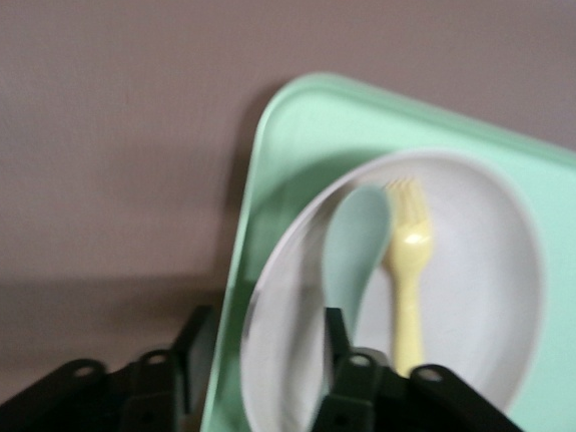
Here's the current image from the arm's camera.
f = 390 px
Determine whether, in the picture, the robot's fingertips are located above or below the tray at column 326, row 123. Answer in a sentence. In the picture, the robot's fingertips are below the tray at column 326, row 123.
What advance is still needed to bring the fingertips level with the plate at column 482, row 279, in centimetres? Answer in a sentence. The forward distance from the fingertips along the gripper's pointing direction to the plate is 7.1 centimetres.
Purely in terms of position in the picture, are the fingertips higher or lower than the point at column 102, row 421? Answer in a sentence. In the picture, the fingertips appear higher than the point at column 102, row 421.
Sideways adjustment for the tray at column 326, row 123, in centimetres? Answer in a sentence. To line the gripper up with the tray, it needs to move 2.8 centimetres right.
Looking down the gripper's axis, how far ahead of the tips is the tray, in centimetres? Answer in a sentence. For the fingertips to be even with the tray, the arm must advance 4.6 centimetres.
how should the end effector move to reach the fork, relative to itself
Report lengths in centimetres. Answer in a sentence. In gripper coordinates, the offset from the fingertips to the fork is 7.1 centimetres right, 2.9 centimetres up and 4.1 centimetres forward.
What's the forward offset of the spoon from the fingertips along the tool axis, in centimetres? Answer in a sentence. Along where the gripper points, the separation between its tips and the spoon is 2.0 centimetres.
